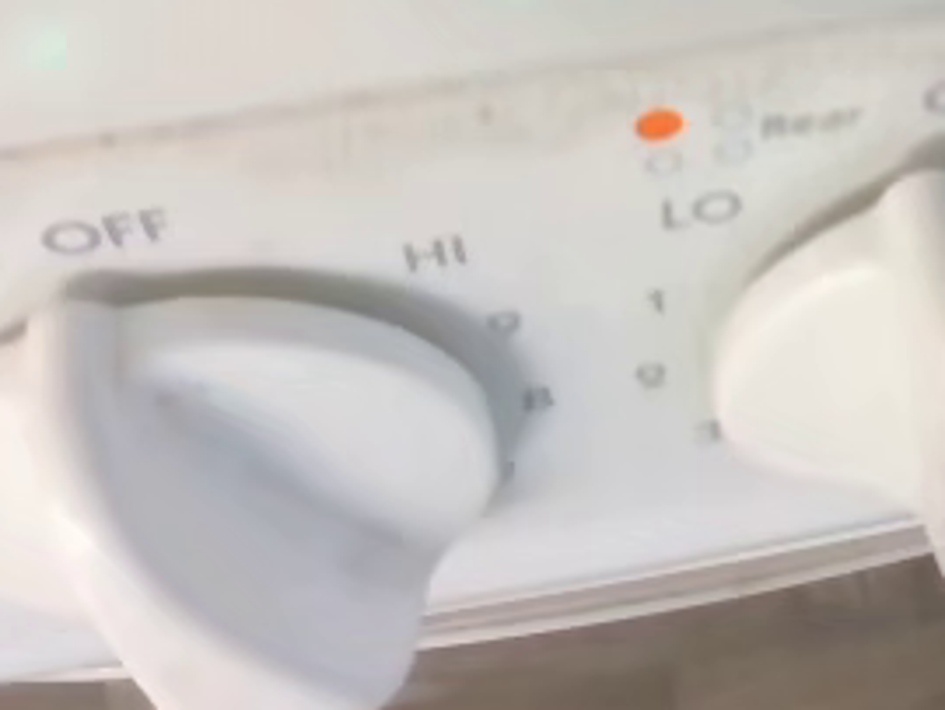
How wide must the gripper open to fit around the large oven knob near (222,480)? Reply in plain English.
30mm
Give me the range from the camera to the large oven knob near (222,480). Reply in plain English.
Roughly 171mm.
